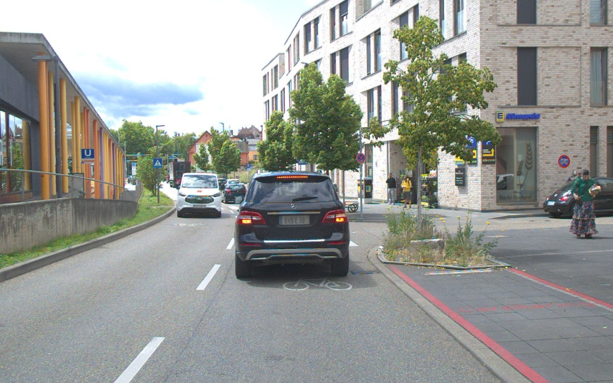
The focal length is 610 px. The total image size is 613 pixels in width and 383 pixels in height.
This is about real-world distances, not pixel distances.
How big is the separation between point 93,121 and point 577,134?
3434 cm

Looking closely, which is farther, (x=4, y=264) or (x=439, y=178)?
(x=439, y=178)

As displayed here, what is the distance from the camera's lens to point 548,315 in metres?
6.72

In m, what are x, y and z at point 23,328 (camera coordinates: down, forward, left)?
(1.38, 6.42, 2.98)

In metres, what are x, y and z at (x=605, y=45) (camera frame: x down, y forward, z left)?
(-6.24, 27.08, -13.38)

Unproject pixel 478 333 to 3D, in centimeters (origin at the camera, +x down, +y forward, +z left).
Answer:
(136, 611, -173)

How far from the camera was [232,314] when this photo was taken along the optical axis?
7.20m

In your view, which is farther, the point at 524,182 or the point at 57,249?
the point at 524,182

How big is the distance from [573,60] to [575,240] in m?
15.9

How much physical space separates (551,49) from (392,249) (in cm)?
1824

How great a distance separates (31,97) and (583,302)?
23400 mm

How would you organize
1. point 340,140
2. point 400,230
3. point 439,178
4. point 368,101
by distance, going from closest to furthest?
point 400,230
point 340,140
point 439,178
point 368,101

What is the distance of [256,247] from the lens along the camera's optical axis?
9.31m

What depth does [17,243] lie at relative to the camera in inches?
483

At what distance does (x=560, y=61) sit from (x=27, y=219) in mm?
23042

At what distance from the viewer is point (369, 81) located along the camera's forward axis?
39.8m

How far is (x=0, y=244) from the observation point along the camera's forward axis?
11669 millimetres

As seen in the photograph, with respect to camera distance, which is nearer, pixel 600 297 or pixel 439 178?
pixel 600 297

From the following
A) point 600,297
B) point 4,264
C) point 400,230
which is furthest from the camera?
point 400,230

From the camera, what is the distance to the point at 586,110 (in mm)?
27056

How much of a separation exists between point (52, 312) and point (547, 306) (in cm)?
589

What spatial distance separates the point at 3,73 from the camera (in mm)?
19359

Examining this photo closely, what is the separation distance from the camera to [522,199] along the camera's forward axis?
2685cm
